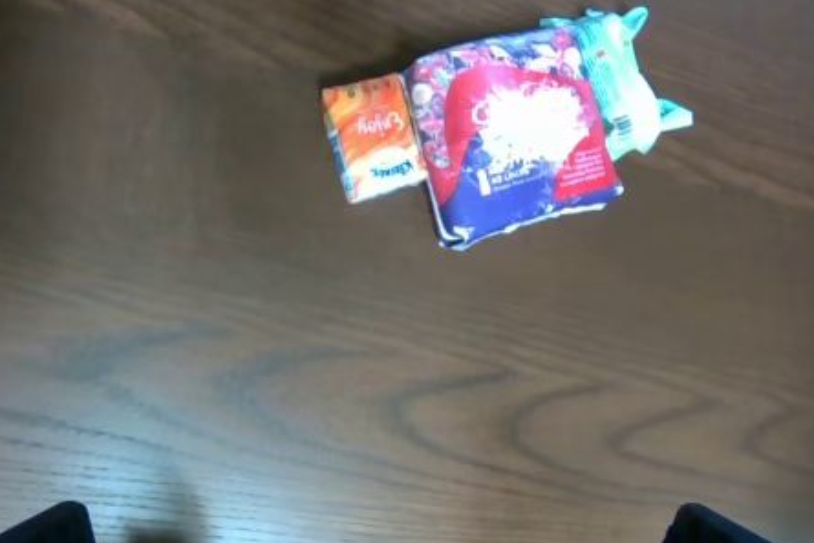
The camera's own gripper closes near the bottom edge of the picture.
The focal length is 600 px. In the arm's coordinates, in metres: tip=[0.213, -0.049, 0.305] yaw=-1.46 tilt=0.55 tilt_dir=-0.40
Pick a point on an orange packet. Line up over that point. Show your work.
Orange packet: at (366, 108)
Going straight down, the gripper lands at: (239, 381)
Error right in the picture ≈ 0.074 m
Error up in the picture ≈ 0.179 m
Picture right, in the arm's axes = (cos(yaw), sin(yaw)) = (cos(-1.46), sin(-1.46)) = (0.111, -0.994)
Picture up, in the arm's axes = (-sin(yaw), cos(yaw)) = (0.994, 0.111)
Move = error right × picture right + error up × picture up = 0.074 × (0.111, -0.994) + 0.179 × (0.994, 0.111) = (0.186, -0.054) m
Goal = tip + move = (0.213, -0.049) + (0.186, -0.054) = (0.399, -0.103) m
Distance to move = √(0.186² + (-0.054)²) = 0.194 m
Lined up before the move (within 0.02 m)? 0.194 ≥ 0.02, so no
